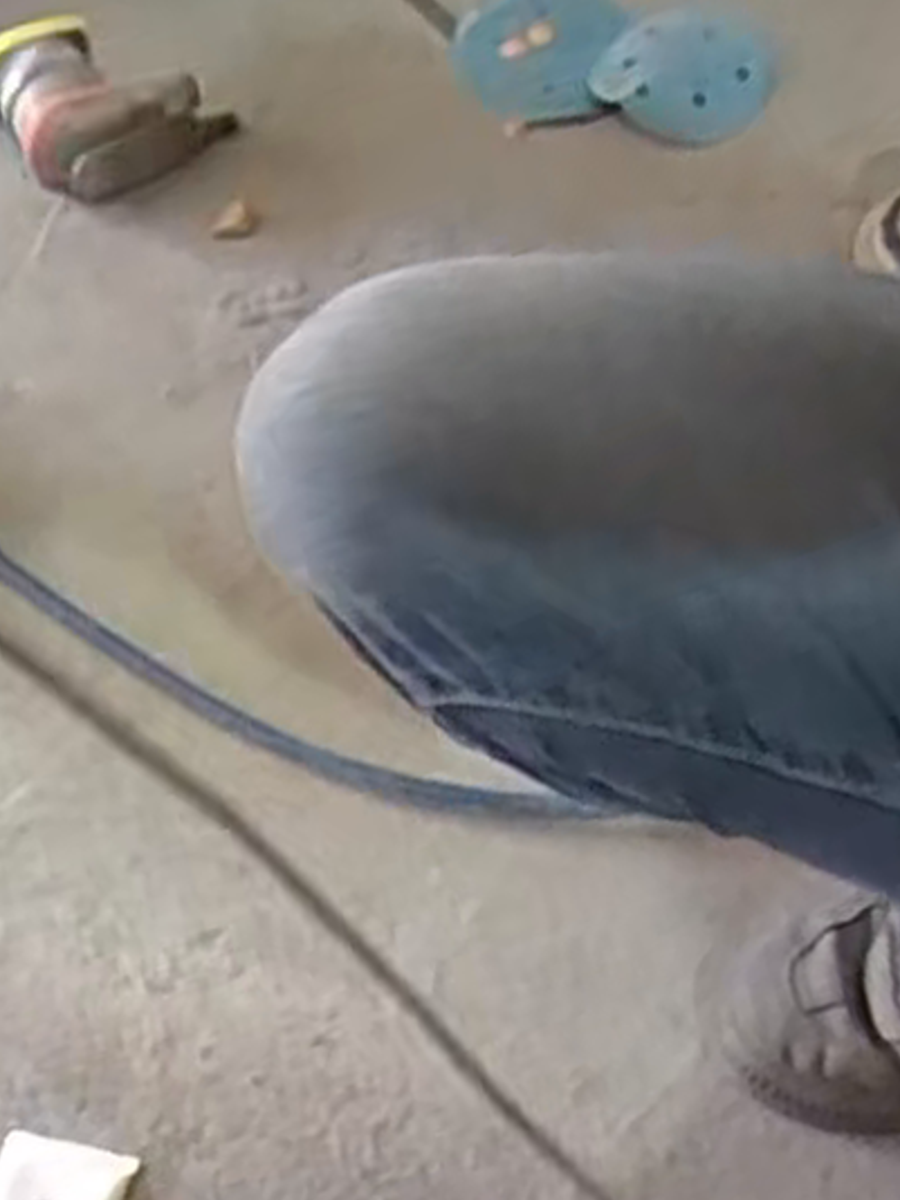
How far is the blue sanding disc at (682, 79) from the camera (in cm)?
111.4
